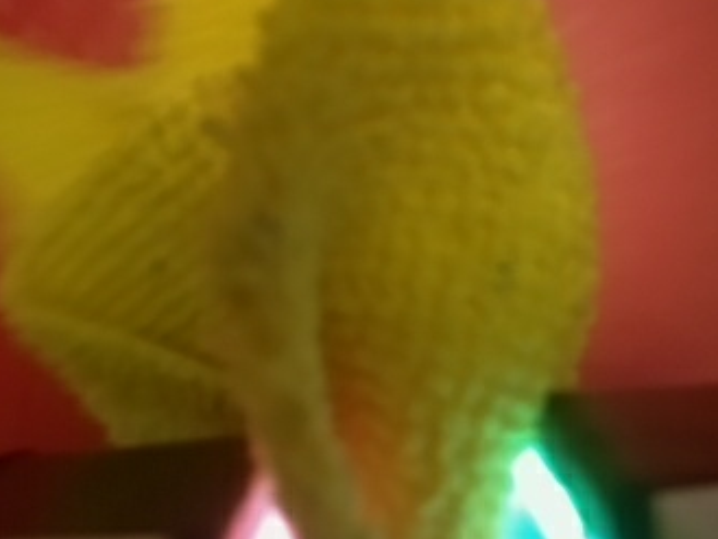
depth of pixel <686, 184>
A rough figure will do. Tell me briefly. Looks like 0.09 m.
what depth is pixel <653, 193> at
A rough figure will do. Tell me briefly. It's roughly 0.09 m from the lens.
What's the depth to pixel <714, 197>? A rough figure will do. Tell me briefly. Estimated at 0.09 m.
